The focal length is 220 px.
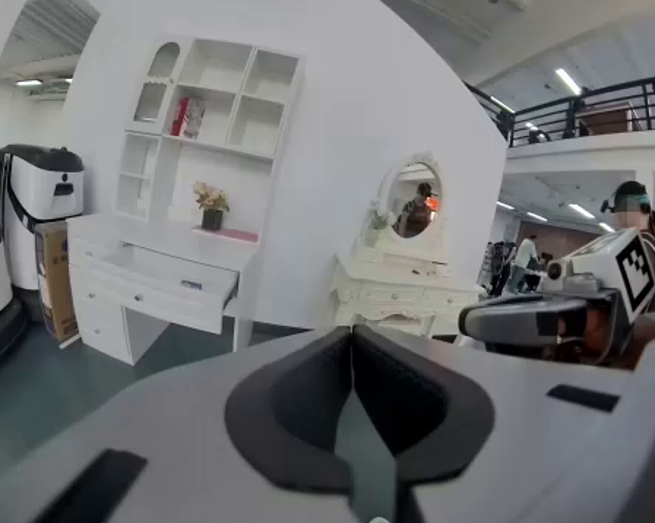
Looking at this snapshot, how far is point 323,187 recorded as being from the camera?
1.424 m

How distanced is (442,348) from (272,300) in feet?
5.298

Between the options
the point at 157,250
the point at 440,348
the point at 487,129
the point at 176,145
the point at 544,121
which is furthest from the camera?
the point at 544,121

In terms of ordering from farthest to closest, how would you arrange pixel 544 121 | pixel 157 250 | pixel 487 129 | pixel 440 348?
pixel 544 121, pixel 487 129, pixel 157 250, pixel 440 348

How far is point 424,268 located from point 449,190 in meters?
0.672

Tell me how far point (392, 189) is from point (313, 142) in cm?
64.8

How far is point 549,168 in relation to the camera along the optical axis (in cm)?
247.2

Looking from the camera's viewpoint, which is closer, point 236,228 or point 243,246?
point 243,246

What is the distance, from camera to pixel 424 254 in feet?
5.145

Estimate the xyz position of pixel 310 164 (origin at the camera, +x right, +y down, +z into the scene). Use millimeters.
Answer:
(-121, -638, 1364)

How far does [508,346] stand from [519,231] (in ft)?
27.083

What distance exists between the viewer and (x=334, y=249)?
1564mm

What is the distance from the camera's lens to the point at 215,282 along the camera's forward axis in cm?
97.6

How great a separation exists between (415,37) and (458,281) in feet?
6.490

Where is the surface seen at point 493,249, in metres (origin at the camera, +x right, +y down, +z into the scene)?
(3.661, -0.164, 4.111)

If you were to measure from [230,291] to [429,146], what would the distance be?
1.616m

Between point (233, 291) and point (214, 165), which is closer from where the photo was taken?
point (233, 291)

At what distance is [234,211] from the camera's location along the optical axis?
4.601 ft

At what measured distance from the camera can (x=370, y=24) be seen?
1061mm

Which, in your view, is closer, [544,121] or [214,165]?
[214,165]

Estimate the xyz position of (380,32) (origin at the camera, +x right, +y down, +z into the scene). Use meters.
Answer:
(0.365, -1.715, 1.092)

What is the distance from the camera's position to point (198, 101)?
41.58 inches

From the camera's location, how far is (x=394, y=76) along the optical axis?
4.000 feet
